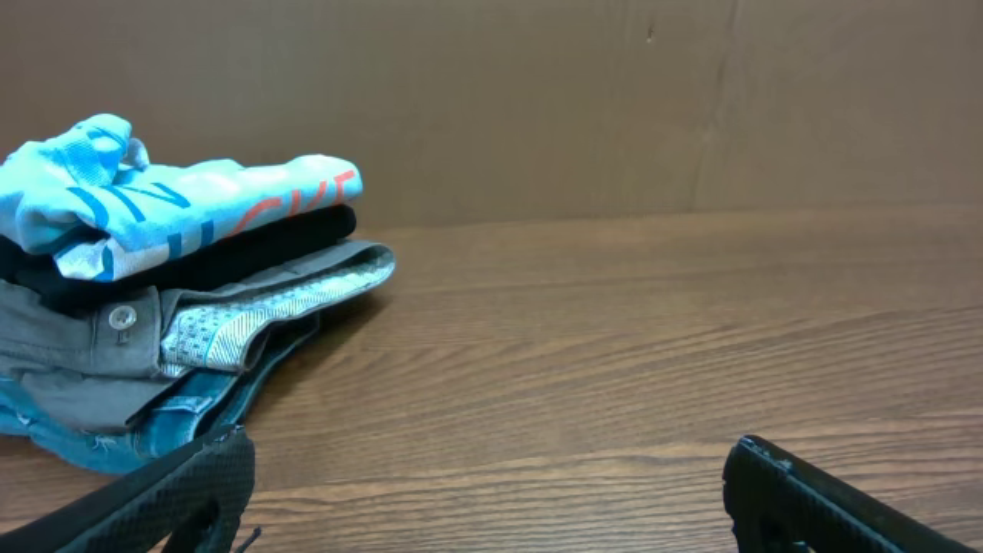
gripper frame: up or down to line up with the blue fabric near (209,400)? The gripper should go down.
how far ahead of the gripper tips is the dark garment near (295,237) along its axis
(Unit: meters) 0.282 m ahead.
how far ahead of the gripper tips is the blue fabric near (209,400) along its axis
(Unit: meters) 0.157 m ahead.
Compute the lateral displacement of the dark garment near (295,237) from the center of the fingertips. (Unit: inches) Roughly 5.9 in left.
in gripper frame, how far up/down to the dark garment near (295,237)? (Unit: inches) It's 2.6 in down in the gripper's frame.
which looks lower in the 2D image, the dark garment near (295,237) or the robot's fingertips In the 2D image, the robot's fingertips appear lower than the dark garment near (295,237).
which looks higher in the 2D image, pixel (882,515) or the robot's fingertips In the 2D image, the robot's fingertips appear higher than pixel (882,515).
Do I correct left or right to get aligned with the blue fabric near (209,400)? The answer is left.
